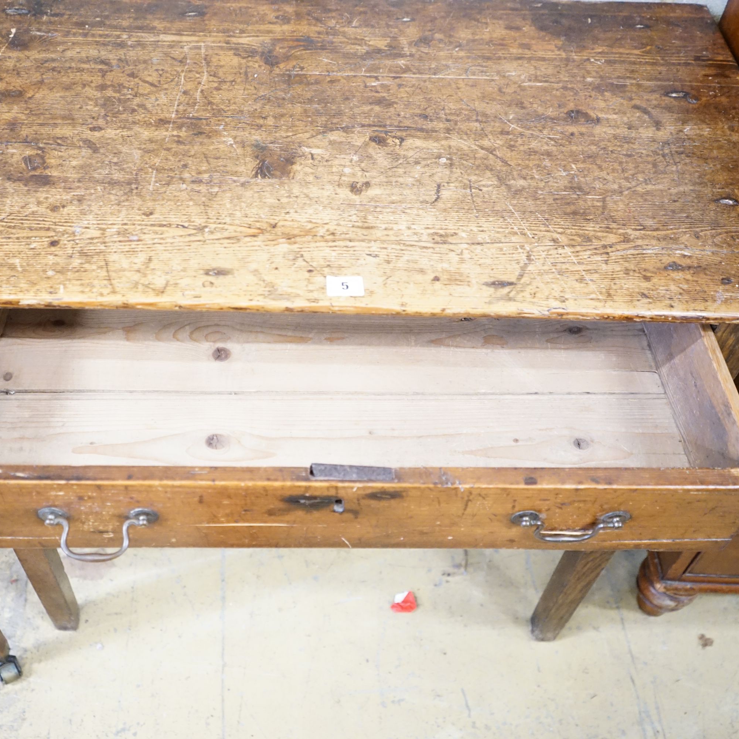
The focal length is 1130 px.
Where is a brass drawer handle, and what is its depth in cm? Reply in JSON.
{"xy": [94, 556], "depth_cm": 93.4}
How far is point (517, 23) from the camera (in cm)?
117.1
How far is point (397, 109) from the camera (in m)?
1.077
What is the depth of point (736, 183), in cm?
102.7
